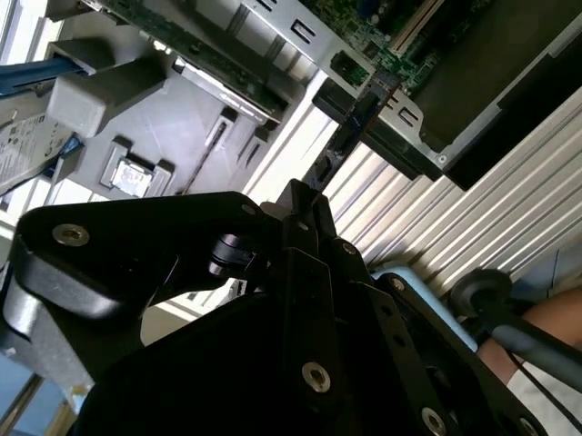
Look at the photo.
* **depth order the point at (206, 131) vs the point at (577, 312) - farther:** point at (577, 312)
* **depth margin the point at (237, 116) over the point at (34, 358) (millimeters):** 275
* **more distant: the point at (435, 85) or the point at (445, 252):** point at (445, 252)
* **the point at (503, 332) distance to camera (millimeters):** 418
